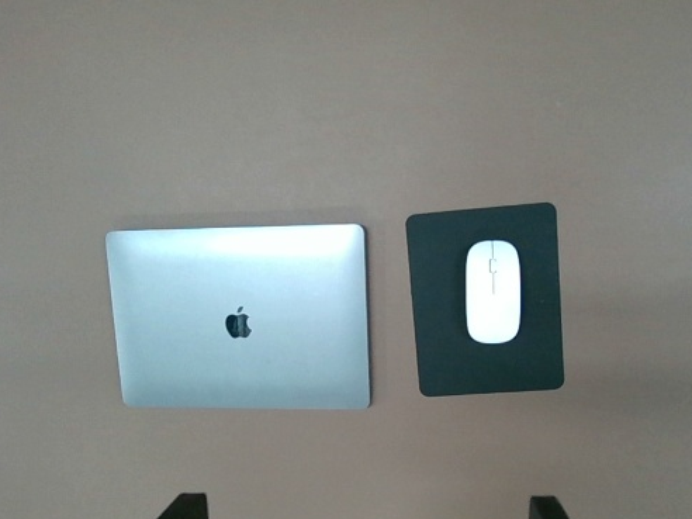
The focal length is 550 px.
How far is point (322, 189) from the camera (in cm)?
61.1
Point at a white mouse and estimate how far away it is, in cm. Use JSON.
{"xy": [492, 262], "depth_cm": 58.7}
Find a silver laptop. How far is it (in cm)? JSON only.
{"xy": [236, 318], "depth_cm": 63.3}
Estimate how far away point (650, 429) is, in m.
0.620
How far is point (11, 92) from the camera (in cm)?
62.4
